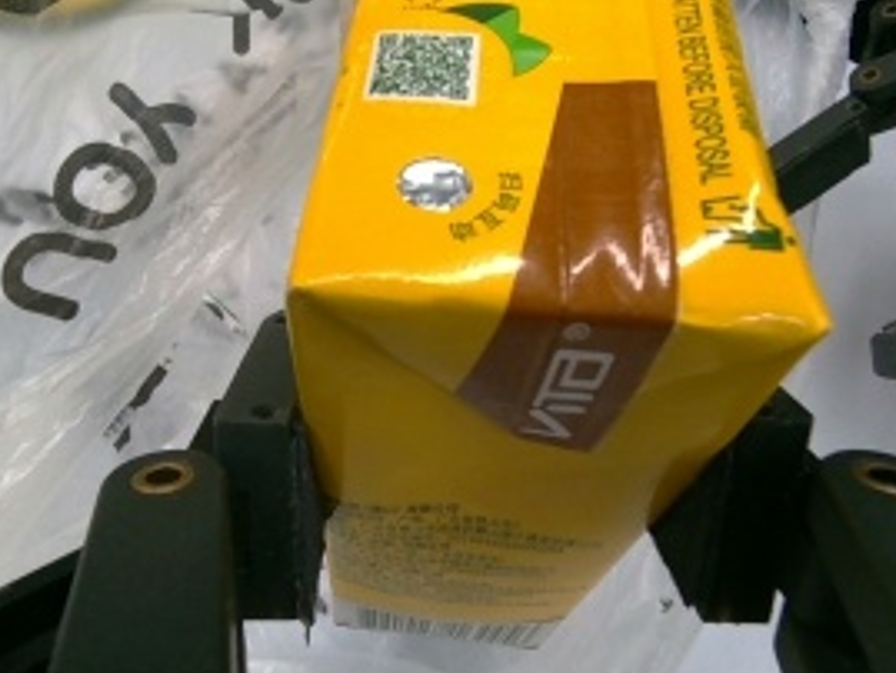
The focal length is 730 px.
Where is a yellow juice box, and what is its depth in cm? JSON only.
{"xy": [544, 248], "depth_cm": 6.1}
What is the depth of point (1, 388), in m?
0.181
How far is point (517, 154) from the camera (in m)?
0.067
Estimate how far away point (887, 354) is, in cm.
16.9
